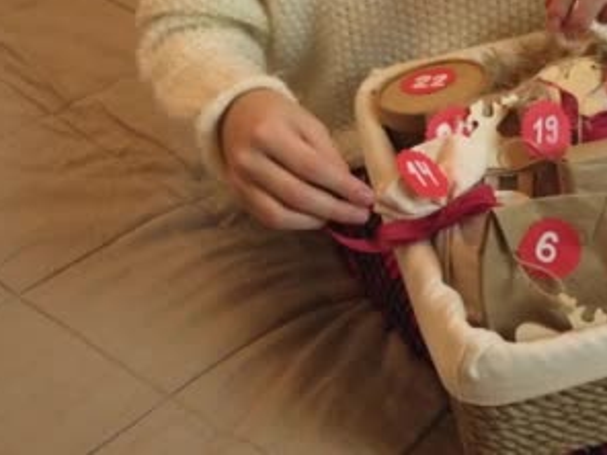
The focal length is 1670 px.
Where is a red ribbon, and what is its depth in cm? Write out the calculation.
Location: (421, 226)
Edges: (347, 246), (495, 197)
Apparent size = sqrt((495 - 347)^2 + (246 - 197)^2) = 156 px
Real size ≈ 11.2 cm
Distance from the camera = focal length * real size / apparent size = 1670 * 11.2 / 156 = 119.9 cm
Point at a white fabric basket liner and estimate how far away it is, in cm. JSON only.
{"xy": [577, 349], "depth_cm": 111.2}
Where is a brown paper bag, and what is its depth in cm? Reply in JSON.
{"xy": [548, 261], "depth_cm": 117.3}
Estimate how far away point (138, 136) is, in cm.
169.7
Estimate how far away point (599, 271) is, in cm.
118.3
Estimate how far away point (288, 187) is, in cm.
125.3
